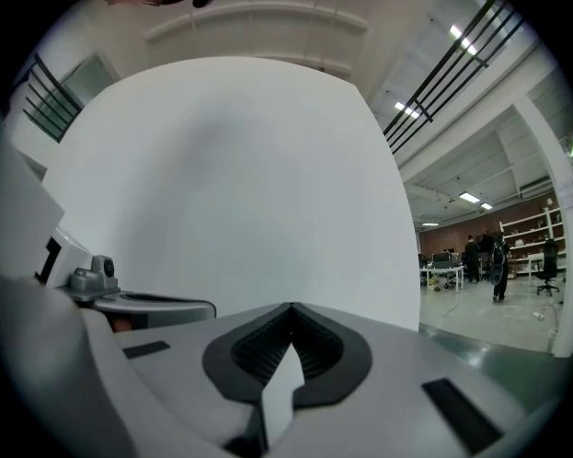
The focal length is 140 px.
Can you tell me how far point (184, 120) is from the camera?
0.360 m

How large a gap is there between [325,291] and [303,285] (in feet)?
0.176

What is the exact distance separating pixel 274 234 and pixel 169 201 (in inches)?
11.61

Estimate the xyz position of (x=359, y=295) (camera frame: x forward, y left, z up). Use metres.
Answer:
(0.293, -0.177, -0.163)

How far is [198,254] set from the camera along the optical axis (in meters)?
0.285

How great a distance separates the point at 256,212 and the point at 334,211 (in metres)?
0.187

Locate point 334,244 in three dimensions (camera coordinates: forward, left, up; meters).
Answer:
(0.310, -0.112, -0.035)

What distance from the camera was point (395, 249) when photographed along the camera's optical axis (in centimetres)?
31.9

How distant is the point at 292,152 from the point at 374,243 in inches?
12.86

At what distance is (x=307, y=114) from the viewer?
39.2 cm

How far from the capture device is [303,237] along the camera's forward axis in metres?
0.308

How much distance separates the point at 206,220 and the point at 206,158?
0.588ft

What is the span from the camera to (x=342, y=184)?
13.46 inches

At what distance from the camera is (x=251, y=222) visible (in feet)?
1.008

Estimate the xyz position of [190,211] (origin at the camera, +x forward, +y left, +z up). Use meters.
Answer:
(0.301, 0.234, 0.043)

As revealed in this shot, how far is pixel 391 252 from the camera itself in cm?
31.7

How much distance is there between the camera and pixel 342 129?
0.391 meters

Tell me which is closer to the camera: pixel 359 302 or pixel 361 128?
pixel 359 302

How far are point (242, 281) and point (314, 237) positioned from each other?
0.187 m

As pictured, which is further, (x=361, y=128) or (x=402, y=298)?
(x=361, y=128)
